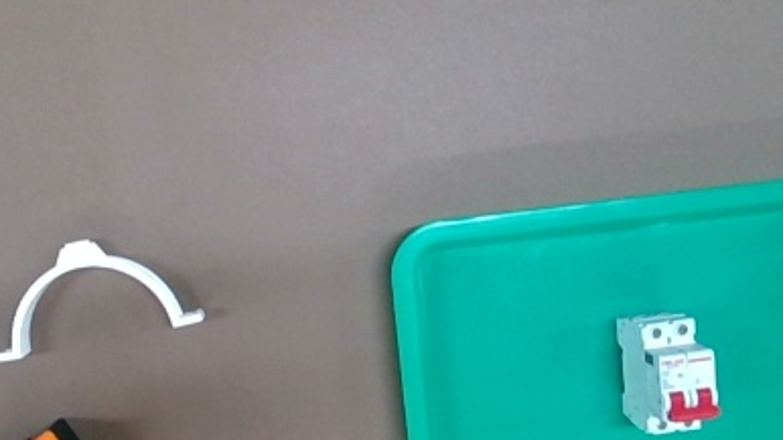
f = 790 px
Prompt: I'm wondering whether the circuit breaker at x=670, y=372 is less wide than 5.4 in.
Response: Yes

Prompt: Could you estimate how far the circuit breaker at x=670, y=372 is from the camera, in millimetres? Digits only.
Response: 500

